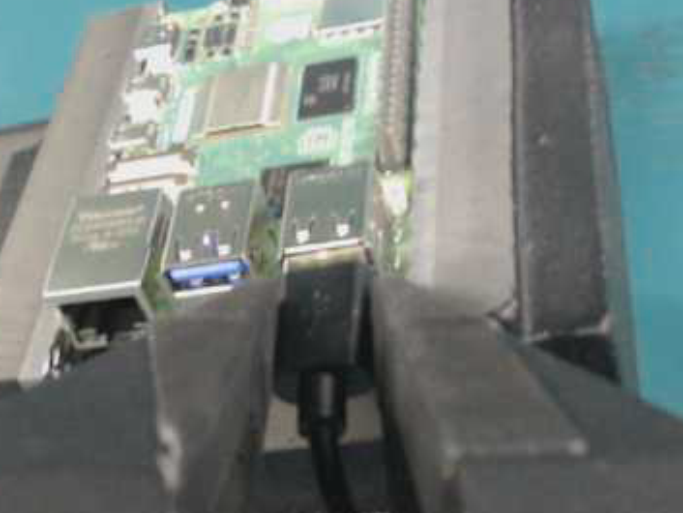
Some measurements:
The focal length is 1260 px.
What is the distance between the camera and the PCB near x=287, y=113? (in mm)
Approx. 228mm
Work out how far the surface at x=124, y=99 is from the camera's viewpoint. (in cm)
Approx. 24.1cm
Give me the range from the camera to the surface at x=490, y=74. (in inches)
Approx. 8.6in
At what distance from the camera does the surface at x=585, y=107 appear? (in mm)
Approx. 216mm
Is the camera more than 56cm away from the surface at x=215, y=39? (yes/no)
No
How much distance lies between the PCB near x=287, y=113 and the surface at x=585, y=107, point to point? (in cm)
Approx. 5.3cm
